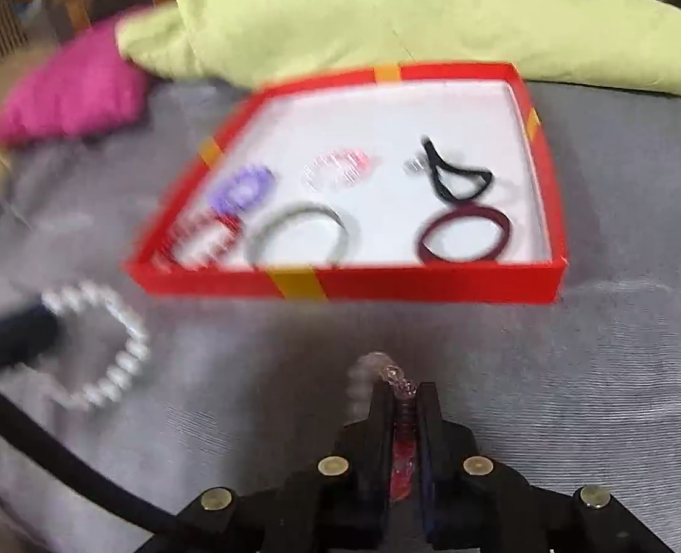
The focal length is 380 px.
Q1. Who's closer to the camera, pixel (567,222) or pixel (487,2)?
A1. Pixel (567,222)

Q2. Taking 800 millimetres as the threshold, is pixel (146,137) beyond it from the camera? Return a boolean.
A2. False

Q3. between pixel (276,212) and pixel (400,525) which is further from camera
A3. Pixel (276,212)

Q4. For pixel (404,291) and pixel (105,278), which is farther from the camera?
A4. Pixel (105,278)

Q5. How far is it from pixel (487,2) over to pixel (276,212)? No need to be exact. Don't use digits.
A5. Three hundred twenty-six millimetres

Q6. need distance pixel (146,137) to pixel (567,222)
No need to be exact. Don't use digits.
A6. Five hundred ninety-one millimetres

